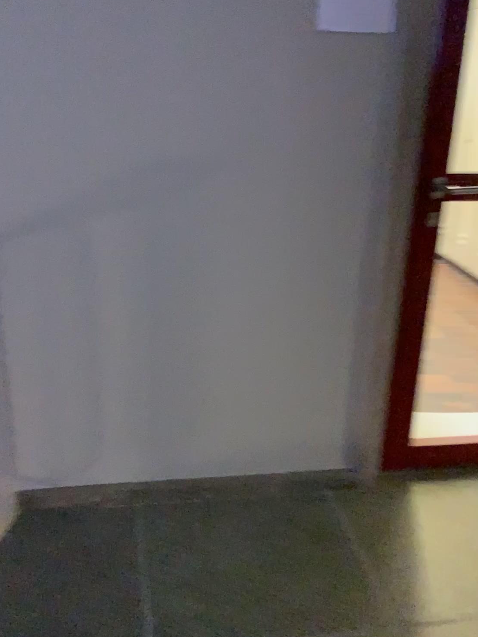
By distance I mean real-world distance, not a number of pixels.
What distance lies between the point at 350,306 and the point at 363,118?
0.60m

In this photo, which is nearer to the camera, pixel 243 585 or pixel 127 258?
pixel 243 585

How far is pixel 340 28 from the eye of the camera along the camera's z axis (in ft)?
6.44

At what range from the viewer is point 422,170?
2185 millimetres

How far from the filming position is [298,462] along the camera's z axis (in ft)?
8.01

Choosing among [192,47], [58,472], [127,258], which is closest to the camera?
[192,47]

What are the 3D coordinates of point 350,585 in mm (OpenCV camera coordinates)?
(324, 774, 1987)

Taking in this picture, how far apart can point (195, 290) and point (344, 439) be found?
77cm

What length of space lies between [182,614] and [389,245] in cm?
128

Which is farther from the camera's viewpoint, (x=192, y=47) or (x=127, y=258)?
(x=127, y=258)

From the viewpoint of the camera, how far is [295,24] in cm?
195

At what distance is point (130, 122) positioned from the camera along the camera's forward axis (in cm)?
196

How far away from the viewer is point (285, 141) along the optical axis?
2.06 metres

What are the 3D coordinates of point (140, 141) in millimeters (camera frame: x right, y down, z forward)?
(-284, -508, 1980)

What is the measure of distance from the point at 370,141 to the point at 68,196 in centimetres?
92

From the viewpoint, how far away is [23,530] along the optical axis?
7.10 ft

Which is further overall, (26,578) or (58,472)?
(58,472)

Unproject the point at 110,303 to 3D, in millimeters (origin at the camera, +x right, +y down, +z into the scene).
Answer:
(-398, -46, 2131)

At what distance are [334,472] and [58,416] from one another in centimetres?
99

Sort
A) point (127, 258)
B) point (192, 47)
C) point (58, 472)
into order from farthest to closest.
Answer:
point (58, 472) > point (127, 258) > point (192, 47)

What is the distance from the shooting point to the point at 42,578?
196 centimetres

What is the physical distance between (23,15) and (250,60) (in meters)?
0.62

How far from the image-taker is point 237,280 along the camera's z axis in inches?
85.8
